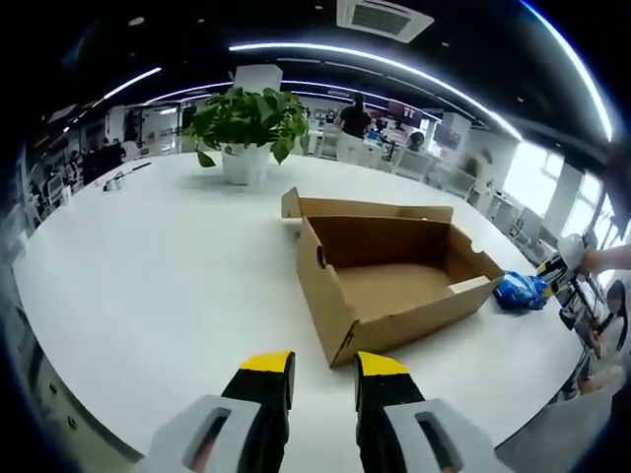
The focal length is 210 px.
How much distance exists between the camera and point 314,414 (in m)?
0.15

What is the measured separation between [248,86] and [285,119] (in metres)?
5.45

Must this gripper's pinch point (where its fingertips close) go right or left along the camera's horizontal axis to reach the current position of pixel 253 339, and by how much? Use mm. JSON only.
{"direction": "left", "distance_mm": 73}

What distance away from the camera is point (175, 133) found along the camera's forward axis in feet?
12.58

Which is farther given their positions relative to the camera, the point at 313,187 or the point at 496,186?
the point at 496,186

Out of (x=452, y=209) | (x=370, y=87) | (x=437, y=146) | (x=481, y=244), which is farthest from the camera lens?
(x=370, y=87)

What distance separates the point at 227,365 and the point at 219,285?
0.12 m

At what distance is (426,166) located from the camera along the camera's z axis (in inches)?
90.04

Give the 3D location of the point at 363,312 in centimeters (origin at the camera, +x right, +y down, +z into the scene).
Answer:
(5.0, 7.3, 25.5)

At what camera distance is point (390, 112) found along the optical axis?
95.70 inches

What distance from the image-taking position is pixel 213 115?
33.8 cm

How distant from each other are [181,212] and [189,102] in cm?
609.0

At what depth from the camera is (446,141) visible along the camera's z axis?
263.5 cm

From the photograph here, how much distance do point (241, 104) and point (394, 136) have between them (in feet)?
9.94

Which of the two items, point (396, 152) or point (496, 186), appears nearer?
point (396, 152)

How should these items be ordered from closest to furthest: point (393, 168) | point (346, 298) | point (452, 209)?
point (346, 298) < point (452, 209) < point (393, 168)

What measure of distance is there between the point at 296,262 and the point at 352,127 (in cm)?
267.6

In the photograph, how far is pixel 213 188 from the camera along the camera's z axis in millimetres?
504

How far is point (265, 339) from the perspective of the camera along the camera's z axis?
0.20 m

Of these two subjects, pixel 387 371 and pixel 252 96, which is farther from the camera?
pixel 252 96

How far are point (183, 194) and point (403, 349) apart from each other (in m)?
0.60

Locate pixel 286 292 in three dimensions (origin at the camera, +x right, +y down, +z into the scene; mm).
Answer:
(-49, 47, 265)

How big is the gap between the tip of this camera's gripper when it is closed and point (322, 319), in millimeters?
79

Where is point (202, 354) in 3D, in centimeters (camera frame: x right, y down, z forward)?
(-12.6, 10.2, 17.1)

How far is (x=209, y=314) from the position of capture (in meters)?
0.21

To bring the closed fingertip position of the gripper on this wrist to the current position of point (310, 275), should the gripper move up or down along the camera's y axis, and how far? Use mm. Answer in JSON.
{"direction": "up", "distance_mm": 28}

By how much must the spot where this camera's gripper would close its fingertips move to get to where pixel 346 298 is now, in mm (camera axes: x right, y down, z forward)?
(19, -18, 32)
